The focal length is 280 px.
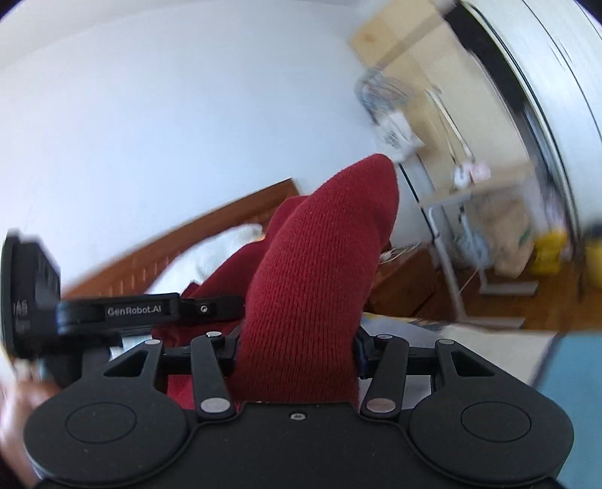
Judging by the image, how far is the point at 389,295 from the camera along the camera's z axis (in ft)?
3.663

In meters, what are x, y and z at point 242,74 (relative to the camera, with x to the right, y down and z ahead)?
(-0.301, -1.043, 1.285)

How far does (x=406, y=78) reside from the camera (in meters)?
1.535

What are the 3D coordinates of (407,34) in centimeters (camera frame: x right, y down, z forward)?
(74.6, -155.0, 132.2)

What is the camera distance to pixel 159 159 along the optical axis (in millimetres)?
1085

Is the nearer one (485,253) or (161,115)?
(161,115)

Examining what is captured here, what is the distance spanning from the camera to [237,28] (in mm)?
1295

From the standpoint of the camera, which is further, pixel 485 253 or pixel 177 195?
pixel 485 253

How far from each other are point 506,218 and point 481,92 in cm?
80.6

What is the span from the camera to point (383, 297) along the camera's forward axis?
110.2cm

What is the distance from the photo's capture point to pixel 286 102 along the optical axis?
1392mm

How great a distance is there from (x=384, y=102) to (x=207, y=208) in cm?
127.2

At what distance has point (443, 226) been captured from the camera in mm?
1671

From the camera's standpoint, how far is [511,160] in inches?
48.86

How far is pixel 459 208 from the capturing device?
1341 mm

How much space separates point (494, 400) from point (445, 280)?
1.398m

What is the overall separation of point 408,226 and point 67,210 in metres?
1.857

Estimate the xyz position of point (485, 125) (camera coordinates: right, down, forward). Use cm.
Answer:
(114.6, -83.7, 127.3)

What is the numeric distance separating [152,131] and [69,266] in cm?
70.1

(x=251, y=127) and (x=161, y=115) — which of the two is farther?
(x=251, y=127)

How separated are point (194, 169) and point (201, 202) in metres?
0.161
